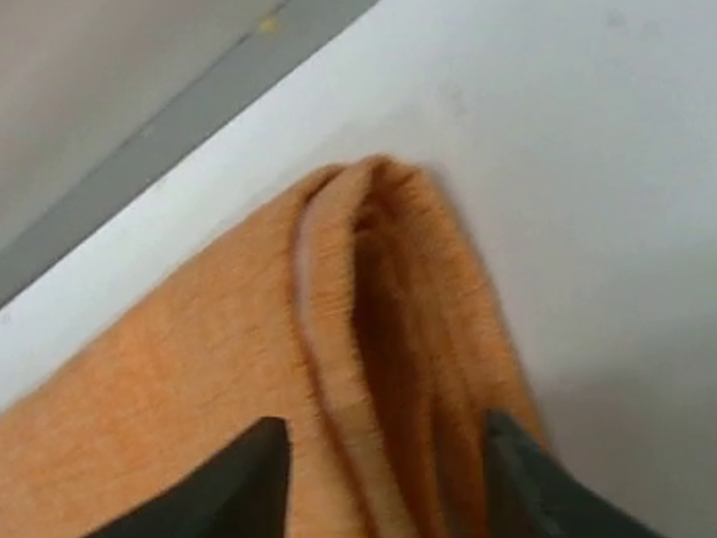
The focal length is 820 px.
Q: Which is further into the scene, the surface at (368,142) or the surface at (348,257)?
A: The surface at (368,142) is more distant.
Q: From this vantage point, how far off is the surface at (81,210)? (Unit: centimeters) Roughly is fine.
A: It's roughly 31 centimeters from the lens.
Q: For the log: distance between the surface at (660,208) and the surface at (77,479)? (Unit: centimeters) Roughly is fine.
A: approx 23 centimeters
